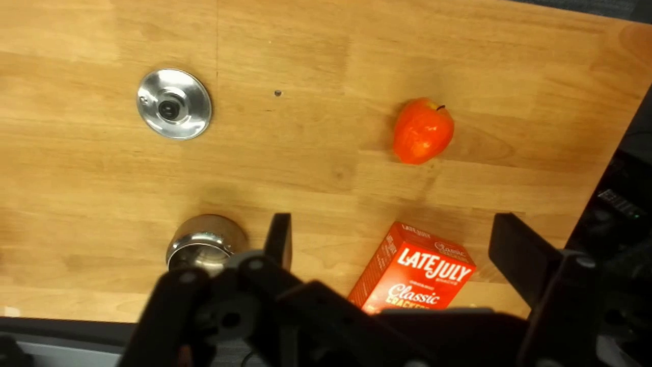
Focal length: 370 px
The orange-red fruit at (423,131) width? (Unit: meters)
0.076m
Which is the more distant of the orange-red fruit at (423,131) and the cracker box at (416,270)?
The cracker box
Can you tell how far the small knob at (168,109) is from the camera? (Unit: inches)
18.6in
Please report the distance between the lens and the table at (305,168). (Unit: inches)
21.8in
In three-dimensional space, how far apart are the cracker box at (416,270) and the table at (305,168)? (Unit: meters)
0.231m
